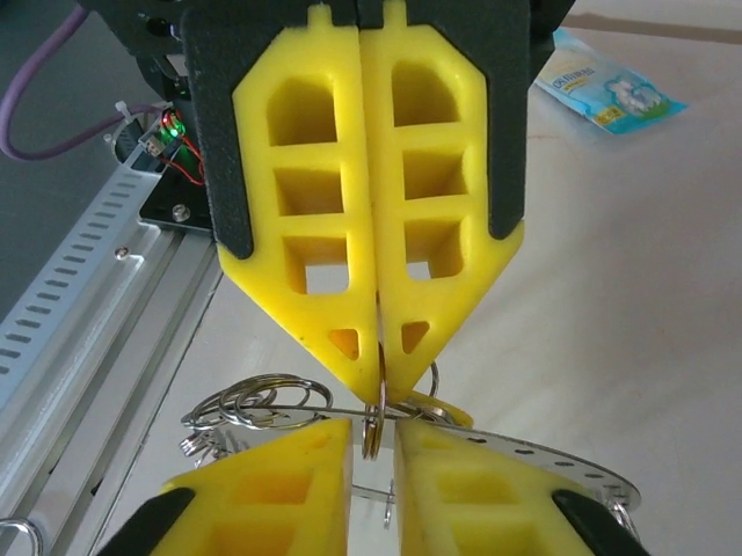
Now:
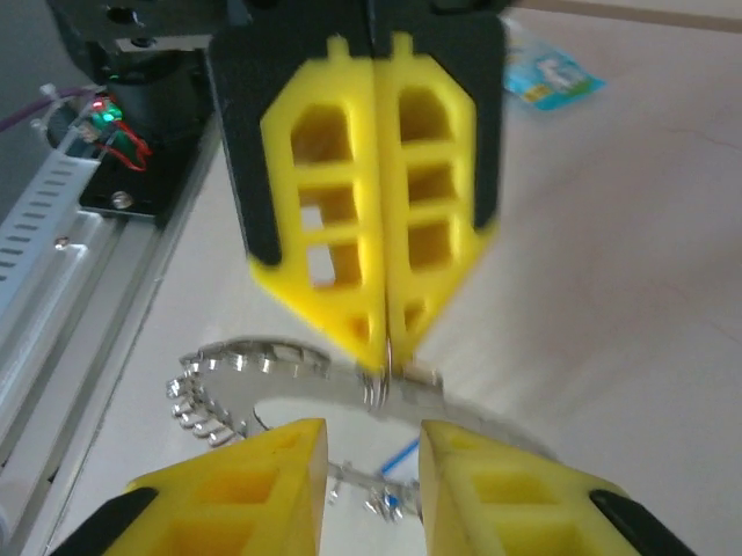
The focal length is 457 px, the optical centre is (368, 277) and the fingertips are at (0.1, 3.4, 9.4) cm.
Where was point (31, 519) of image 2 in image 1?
[72, 532]
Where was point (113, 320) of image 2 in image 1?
[165, 331]
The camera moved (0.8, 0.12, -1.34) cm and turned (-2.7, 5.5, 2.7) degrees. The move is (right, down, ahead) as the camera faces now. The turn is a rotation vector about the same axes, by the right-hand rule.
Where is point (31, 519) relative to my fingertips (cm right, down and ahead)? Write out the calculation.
In image 1: (72, 532)
Lens distortion: small
With the camera's turn undone = (72, 532) rotated by (2.7, -5.5, -2.7) degrees = (27, 536)
Disparity in y = 536 - 519 = 17 px
Pixels from centre = 536 - 277 = 259 px
Depth = (focal length * move down - pixels from centre * move ahead) / disparity = (457 * 0.12 - 259 * (-1.34)) / 17 = (54.84 - (-347.06)) / 17 = 401.9 / 17 = 23.6 cm
Right of the camera ~ -17.6 cm
Down from the camera ~ 12.6 cm
From the fingertips = (right, down, depth) - fingertips = (-17.6, 12.6, 23.6) - (0.1, 3.4, 9.4) = (-17.7, 9.2, 14.2) cm
Would the fingertips close on that exact spot? no
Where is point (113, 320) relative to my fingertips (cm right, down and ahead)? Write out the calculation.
In image 1: (165, 331)
Lens distortion: small
With the camera's turn undone = (165, 331) rotated by (2.7, -5.5, -2.7) degrees = (114, 322)
Disparity in y = 322 - 320 = 2 px, too small to triangulate
Depth by eye ~ 30.0 cm
Right of the camera ~ -17.0 cm
Down from the camera ~ 2.8 cm
From the fingertips = (right, down, depth) - fingertips = (-17.0, 2.8, 30.0) - (0.1, 3.4, 9.4) = (-17.1, -0.6, 20.6) cm
Would the fingertips close on that exact spot? no
